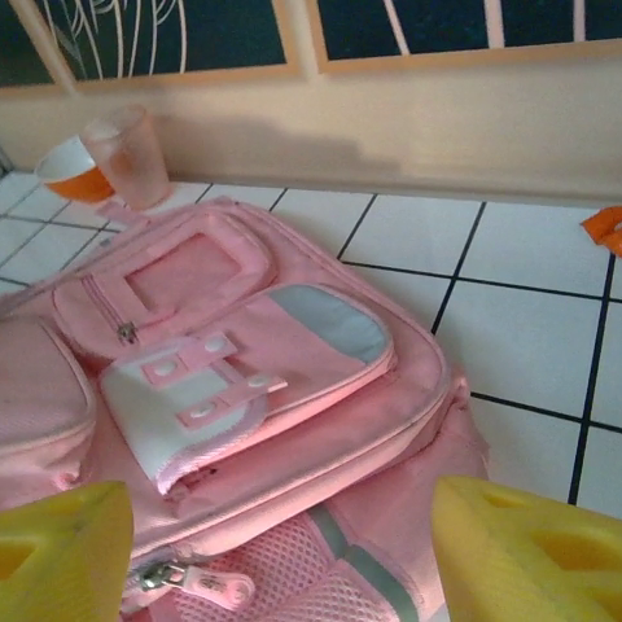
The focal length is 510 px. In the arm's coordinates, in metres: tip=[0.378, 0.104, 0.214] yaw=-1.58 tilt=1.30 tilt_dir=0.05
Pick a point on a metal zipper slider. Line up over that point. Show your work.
Metal zipper slider: at (231, 590)
Where the gripper would land: below the image
Gap right in the image ≈ -0.047 m
Gap up in the image ≈ 0.030 m
Image right, in the arm's axes = (cos(yaw), sin(yaw)) = (cos(-1.58), sin(-1.58)) = (-0.009, -1.000)
Image up, in the arm's axes = (-sin(yaw), cos(yaw)) = (1.000, -0.009)
Move = gap right × image right + gap up × image up = -0.047 × (-0.009, -1.000) + 0.030 × (1.000, -0.009) = (0.030, 0.047) m
New position = tip + move = (0.378, 0.104) + (0.030, 0.047) = (0.408, 0.151) m
Length of the move = √(0.030² + 0.047²) = 0.056 m
Lined up before the move (within 0.02 m)? 0.056 ≥ 0.02, so no
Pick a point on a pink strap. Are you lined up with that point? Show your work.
Pink strap: at (205, 414)
Where the gripper would land: below the image
Gap right in the image ≈ -0.059 m
Gap up in the image ≈ 0.106 m
Image right, in the arm's axes = (cos(yaw), sin(yaw)) = (cos(-1.58), sin(-1.58)) = (-0.009, -1.000)
Image up, in the arm's axes = (-sin(yaw), cos(yaw)) = (1.000, -0.009)
Move = gap right × image right + gap up × image up = -0.059 × (-0.009, -1.000) + 0.106 × (1.000, -0.009) = (0.107, 0.058) m
New position = tip + move = (0.378, 0.104) + (0.107, 0.058) = (0.485, 0.162) m
Length of the move = √(0.107² + 0.058²) = 0.122 m
Lined up (within 0.02 m)? 0.122 ≥ 0.02, so no
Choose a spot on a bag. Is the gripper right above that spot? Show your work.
Bag: at (210, 366)
Where the gripper would land: below the image
Gap right in the image ≈ -0.065 m
Gap up in the image ≈ 0.154 m
Image right, in the arm's axes = (cos(yaw), sin(yaw)) = (cos(-1.58), sin(-1.58)) = (-0.009, -1.000)
Image up, in the arm's axes = (-sin(yaw), cos(yaw)) = (1.000, -0.009)
Move = gap right × image right + gap up × image up = -0.065 × (-0.009, -1.000) + 0.154 × (1.000, -0.009) = (0.155, 0.064) m
New position = tip + move = (0.378, 0.104) + (0.155, 0.064) = (0.533, 0.168) m
Length of the move = √(0.155² + 0.064²) = 0.168 m
Lined up (within 0.02 m)? 0.168 ≥ 0.02, so no
